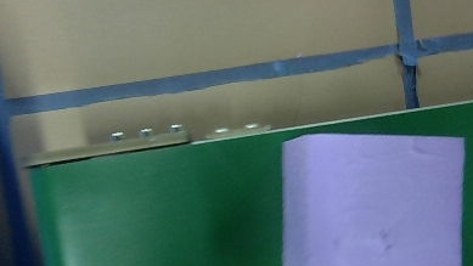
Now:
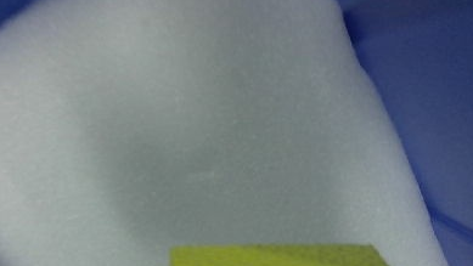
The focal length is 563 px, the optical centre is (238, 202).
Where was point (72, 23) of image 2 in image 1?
out of view
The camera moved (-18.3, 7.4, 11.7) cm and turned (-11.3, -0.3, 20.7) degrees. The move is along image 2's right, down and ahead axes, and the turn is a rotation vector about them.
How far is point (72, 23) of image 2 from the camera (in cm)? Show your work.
Same point in image 1: out of view, so can't triangulate
Estimated depth ≈ 18.7 cm
